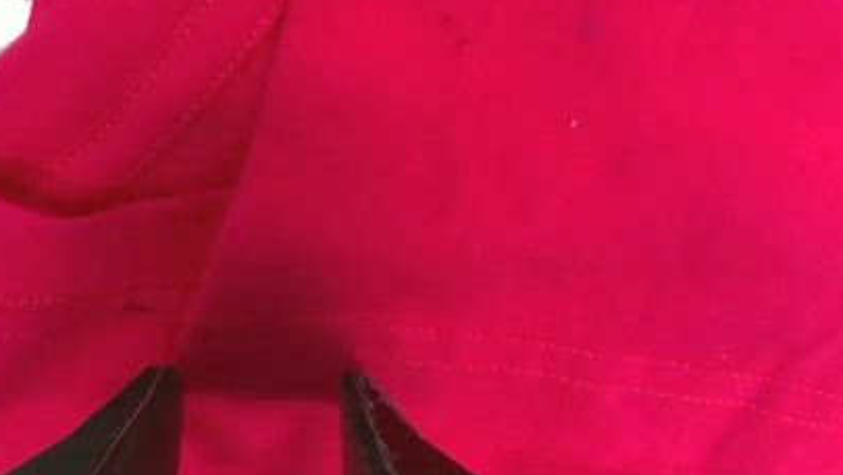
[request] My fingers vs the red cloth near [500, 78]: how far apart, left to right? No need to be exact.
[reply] Right 40 mm
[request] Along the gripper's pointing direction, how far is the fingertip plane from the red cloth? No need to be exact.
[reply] ~26 mm
